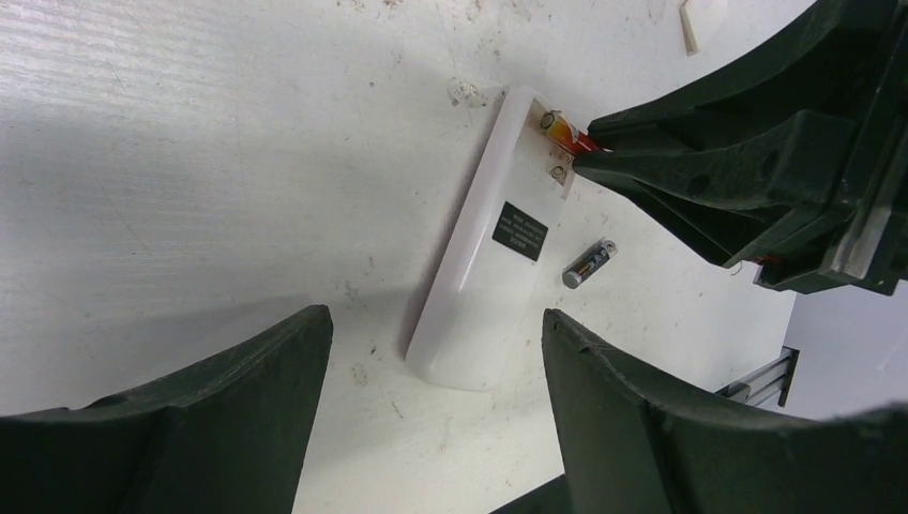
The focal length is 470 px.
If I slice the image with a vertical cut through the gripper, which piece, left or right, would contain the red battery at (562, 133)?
right

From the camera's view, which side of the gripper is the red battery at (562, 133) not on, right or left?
left

